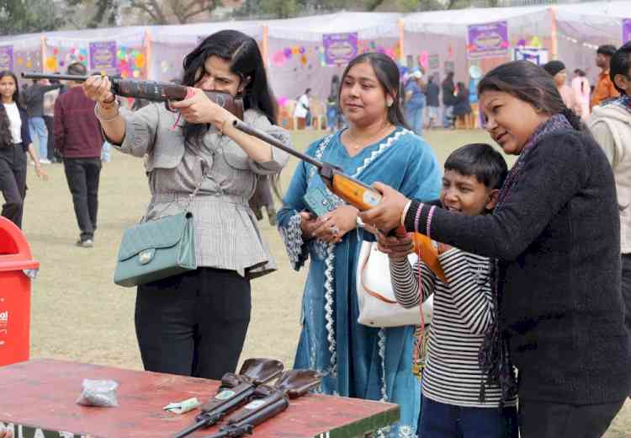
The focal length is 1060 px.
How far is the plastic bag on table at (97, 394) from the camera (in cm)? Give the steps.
Endpoints: (77, 400), (117, 400)
Physical size ≈ 10.8 cm
Size in the image = 117 − 77 = 40 px
Depth = focal length × physical size ÷ size in the image = 1060 × 10.8 ÷ 40 = 286.2 cm
